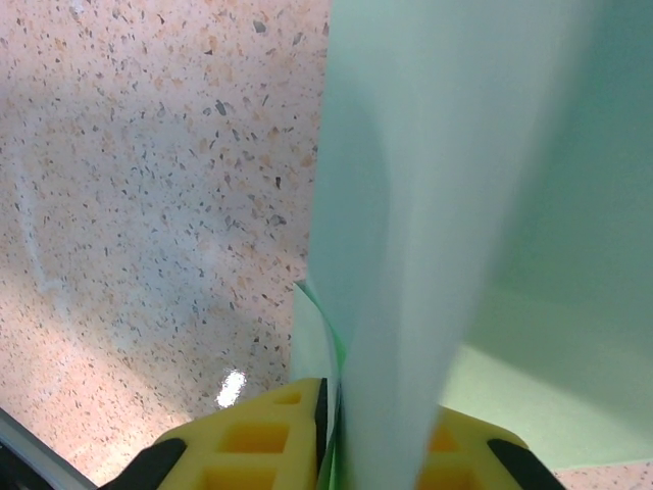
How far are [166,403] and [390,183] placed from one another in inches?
6.28

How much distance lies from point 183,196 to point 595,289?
0.13m

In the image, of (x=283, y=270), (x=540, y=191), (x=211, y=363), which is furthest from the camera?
(x=211, y=363)

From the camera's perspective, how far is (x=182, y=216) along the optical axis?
0.15 m

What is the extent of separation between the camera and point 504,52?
82mm

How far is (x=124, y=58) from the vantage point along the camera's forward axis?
137 mm

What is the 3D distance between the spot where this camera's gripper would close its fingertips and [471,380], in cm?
3.7

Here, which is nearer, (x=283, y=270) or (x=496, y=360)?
(x=496, y=360)

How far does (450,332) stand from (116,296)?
154 mm

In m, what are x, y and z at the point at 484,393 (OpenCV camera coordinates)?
(0.040, 0.037, 0.102)

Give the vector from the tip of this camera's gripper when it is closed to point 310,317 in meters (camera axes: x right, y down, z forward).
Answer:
(-0.007, -0.013, 0.034)

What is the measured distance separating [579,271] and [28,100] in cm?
21.7

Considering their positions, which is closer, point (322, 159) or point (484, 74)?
point (484, 74)

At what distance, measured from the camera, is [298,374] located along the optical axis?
0.459ft

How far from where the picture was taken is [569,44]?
0.248ft

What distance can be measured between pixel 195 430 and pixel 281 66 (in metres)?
0.09

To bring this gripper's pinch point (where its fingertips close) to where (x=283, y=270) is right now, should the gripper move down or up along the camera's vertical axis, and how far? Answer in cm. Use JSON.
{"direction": "up", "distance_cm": 2.8}

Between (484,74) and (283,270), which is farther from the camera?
(283,270)

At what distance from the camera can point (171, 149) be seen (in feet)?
0.46

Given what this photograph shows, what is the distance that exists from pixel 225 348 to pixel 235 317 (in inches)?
0.66

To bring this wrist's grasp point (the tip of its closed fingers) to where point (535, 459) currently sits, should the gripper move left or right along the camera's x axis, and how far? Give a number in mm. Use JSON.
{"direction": "right", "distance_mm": 28}

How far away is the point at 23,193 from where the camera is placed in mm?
200

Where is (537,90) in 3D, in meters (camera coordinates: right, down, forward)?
(0.043, -0.033, 0.081)

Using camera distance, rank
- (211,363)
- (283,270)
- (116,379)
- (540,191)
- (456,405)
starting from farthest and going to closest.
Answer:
(116,379)
(211,363)
(283,270)
(456,405)
(540,191)

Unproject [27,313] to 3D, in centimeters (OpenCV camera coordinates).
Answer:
(-18.5, 4.0, 24.3)

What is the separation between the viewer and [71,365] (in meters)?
0.23

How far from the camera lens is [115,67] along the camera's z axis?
0.14 meters
